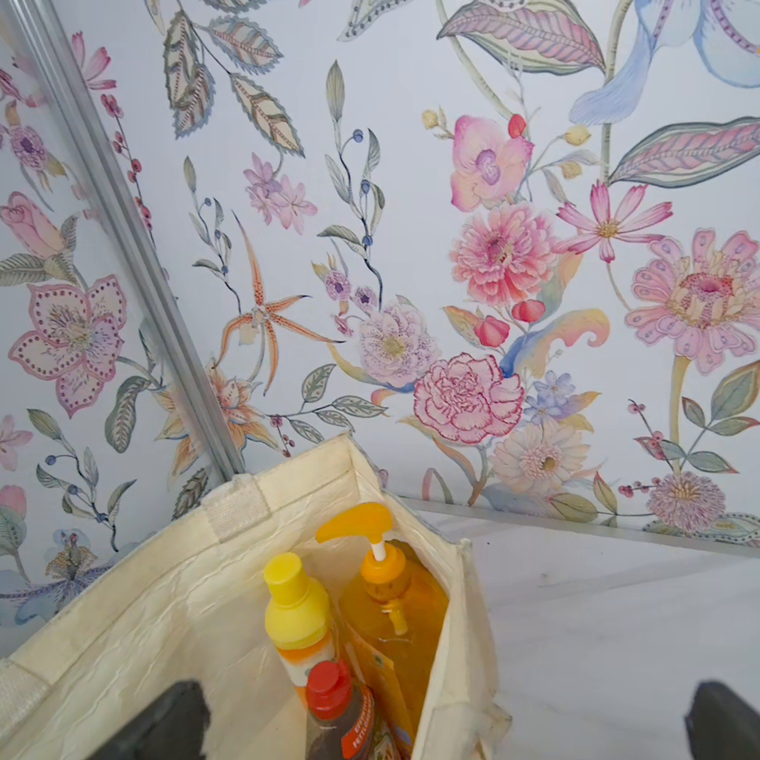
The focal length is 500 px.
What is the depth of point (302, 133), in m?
0.549
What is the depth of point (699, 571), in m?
0.601
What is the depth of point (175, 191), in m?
0.633
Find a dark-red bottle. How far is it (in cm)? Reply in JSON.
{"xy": [353, 759], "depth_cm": 34.0}
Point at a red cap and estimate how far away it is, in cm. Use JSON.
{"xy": [329, 682], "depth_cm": 32.8}
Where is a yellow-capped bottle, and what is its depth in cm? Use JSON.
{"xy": [299, 607], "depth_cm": 36.7}
